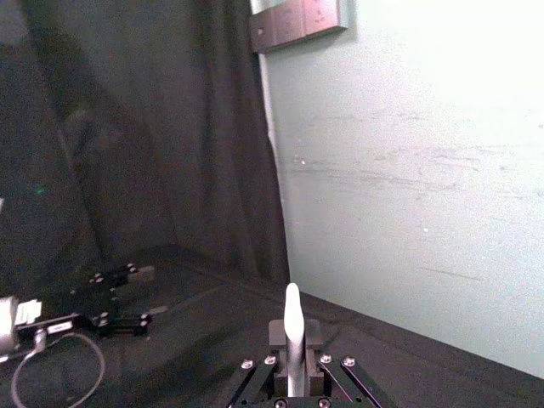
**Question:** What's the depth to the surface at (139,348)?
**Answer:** 49.1 centimetres or so.

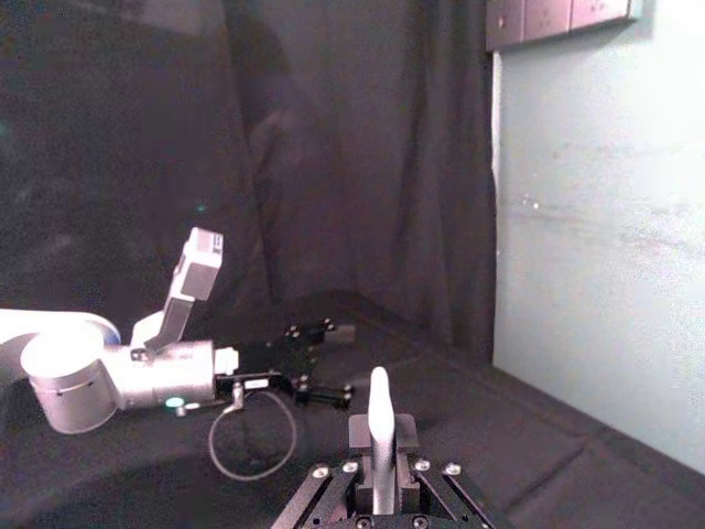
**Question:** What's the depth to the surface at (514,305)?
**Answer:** 95.4 centimetres or so.

